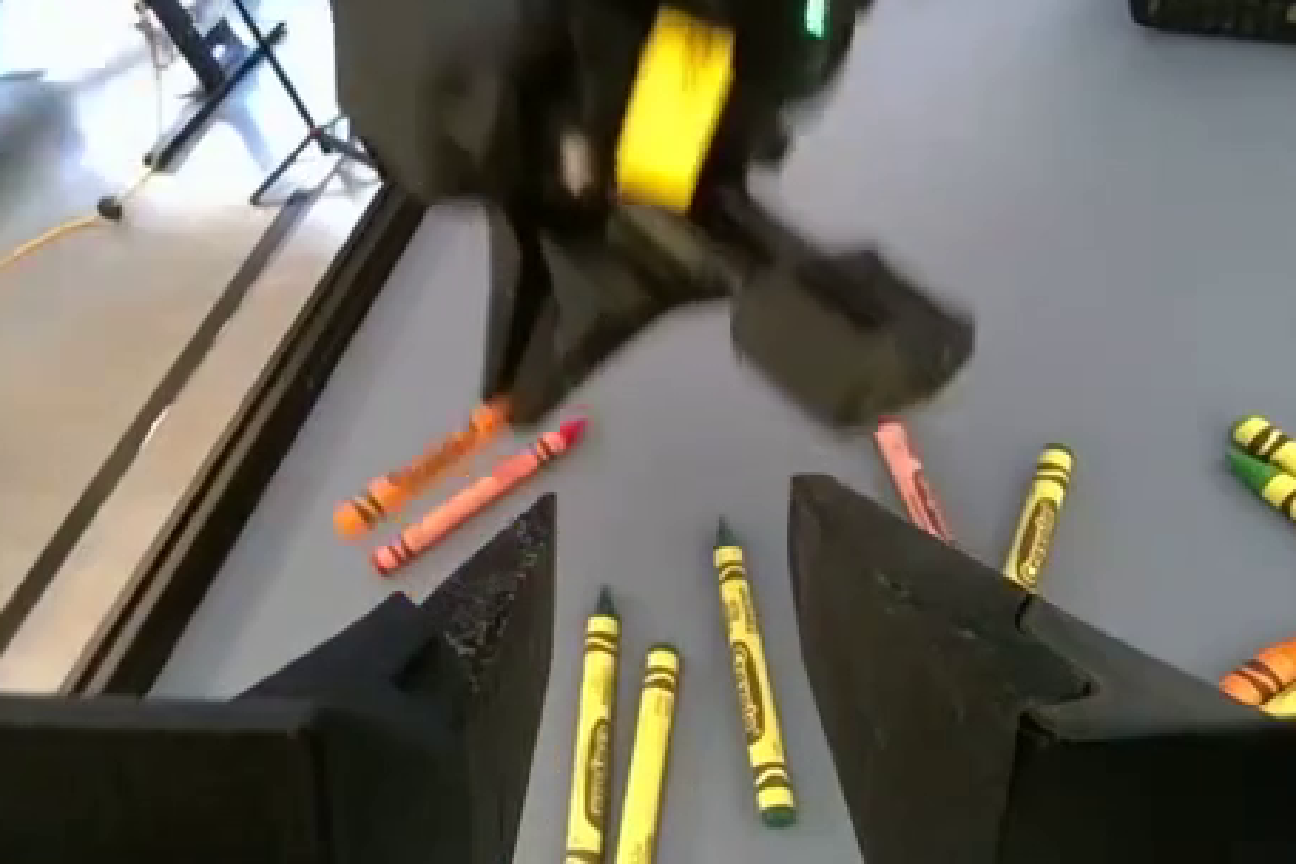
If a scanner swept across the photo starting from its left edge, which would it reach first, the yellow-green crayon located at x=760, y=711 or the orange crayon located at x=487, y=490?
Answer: the orange crayon
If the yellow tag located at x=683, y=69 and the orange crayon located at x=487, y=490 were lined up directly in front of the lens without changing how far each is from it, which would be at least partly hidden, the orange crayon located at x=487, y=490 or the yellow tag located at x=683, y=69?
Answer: the orange crayon
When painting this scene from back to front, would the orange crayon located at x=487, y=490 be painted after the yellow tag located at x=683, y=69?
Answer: no
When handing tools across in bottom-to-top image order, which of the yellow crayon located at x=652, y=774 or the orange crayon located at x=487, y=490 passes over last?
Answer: the orange crayon
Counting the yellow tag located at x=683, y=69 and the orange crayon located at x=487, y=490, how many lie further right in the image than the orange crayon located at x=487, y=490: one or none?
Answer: one
